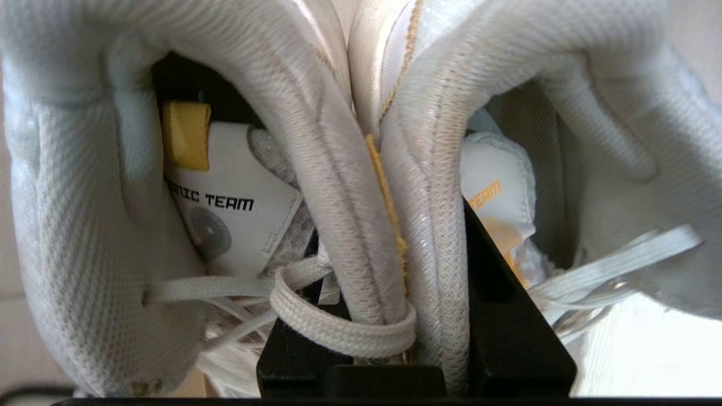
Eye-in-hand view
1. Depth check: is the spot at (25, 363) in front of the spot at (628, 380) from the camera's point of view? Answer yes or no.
No.
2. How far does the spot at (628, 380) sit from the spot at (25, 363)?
Best guess: 97.9 cm.
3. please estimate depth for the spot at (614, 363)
Roughly 45.2 cm from the viewpoint.
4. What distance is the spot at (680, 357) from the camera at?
It's 43.9 cm away.
